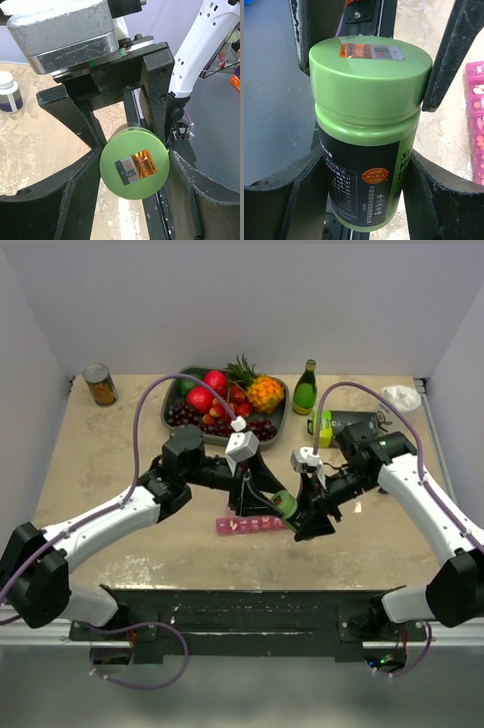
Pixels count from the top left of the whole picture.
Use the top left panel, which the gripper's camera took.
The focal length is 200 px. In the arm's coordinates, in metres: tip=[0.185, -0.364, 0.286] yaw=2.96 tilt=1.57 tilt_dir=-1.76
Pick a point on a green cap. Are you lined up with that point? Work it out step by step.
Green cap: at (134, 169)
Where the gripper would land, going straight down: (134, 153)
Gap right in the picture ~ 0.001 m
Gap up in the picture ~ -0.014 m
Picture right, in the arm's axes = (cos(yaw), sin(yaw)) = (cos(2.96), sin(2.96)) = (-0.984, 0.181)
Picture up, in the arm's axes = (-sin(yaw), cos(yaw)) = (-0.181, -0.984)
Move = gap right * picture right + gap up * picture up = 0.001 * (-0.984, 0.181) + (-0.014) * (-0.181, -0.984) = (0.002, 0.014) m
Target = tip + move = (0.185, -0.364) + (0.002, 0.014) = (0.187, -0.350) m
Distance to move = sqrt(0.002**2 + 0.014**2) = 0.014 m
Lined up (within 0.02 m)? 0.014 < 0.02, so yes
